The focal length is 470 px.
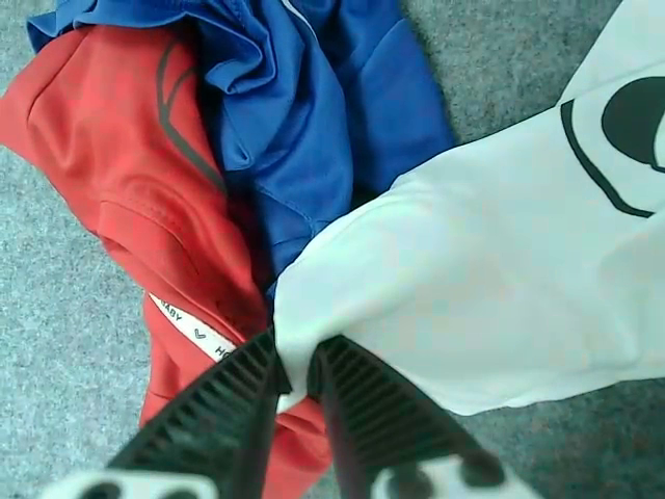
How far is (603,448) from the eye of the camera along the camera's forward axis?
0.670 feet

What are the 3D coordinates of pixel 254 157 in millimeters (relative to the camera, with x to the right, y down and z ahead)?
(-30, -37, 187)

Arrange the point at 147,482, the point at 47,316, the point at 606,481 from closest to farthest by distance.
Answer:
the point at 147,482
the point at 606,481
the point at 47,316

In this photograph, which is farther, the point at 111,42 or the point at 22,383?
the point at 22,383

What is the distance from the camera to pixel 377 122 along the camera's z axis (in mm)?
217

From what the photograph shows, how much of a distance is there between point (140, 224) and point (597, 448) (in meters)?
0.215

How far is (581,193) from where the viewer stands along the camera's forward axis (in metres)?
0.180

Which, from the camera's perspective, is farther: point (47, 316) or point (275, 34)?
point (47, 316)

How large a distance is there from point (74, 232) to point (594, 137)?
28.2 centimetres

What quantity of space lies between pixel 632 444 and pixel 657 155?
0.122 metres

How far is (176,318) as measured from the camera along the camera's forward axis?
0.188m

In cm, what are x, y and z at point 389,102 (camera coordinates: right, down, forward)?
(2.7, -6.8, 21.6)

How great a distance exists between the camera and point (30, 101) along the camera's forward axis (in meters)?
0.234

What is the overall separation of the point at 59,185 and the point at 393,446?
0.733ft

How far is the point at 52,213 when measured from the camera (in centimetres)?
29.3

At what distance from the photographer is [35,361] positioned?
0.291 meters

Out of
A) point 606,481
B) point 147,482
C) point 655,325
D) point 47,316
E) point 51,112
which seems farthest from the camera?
point 47,316

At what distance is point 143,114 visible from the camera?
0.186 meters

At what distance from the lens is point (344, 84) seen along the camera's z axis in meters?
0.215

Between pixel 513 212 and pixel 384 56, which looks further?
pixel 384 56

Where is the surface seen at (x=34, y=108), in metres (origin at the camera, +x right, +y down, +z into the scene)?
(-0.145, -0.070, 0.231)

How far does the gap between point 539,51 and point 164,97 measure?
17.0cm

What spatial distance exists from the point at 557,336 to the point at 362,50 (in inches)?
5.80
